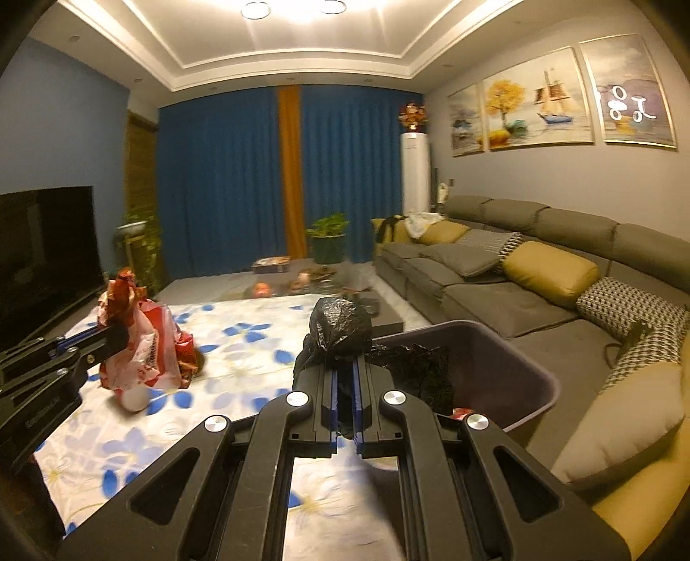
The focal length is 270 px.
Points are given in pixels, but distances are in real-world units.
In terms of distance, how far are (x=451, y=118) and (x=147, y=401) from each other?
3452mm

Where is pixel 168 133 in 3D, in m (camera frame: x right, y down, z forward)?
(-2.286, -1.961, 2.543)

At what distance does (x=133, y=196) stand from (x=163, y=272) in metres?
1.097

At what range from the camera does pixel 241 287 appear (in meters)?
2.751

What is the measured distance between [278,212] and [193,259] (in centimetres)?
129.9

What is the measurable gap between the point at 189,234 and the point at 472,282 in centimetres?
324.0

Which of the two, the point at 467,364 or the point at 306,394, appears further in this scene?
the point at 467,364

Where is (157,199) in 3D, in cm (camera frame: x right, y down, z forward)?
(-245.4, -110.7, 278.0)

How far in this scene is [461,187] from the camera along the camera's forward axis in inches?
105.84

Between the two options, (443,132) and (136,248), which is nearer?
(136,248)

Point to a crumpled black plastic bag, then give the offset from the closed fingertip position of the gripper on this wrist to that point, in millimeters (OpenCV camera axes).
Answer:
(340, 323), offset (-2, -20, -22)

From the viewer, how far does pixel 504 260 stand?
1549 mm

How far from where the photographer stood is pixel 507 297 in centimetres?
126.7

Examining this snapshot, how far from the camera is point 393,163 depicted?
3.247 m

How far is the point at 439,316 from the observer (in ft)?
5.244

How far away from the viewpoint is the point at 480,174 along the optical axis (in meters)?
2.300

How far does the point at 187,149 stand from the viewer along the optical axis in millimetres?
2687

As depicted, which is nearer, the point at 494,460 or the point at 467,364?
the point at 494,460
